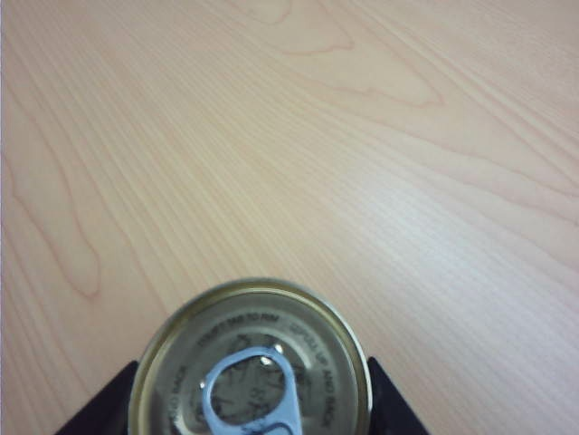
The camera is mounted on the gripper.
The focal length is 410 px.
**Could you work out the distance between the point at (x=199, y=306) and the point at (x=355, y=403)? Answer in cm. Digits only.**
4.3

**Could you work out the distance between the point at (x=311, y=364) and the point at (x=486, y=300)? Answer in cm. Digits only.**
11.3

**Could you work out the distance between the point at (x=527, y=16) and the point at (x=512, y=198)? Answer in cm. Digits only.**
15.7

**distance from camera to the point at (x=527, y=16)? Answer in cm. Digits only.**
27.9

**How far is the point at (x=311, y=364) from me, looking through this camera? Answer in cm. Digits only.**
9.4

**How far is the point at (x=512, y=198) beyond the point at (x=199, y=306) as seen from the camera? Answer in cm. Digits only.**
10.0

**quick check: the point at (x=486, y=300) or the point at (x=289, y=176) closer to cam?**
point at (x=486, y=300)

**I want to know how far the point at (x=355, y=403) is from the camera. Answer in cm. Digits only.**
8.9

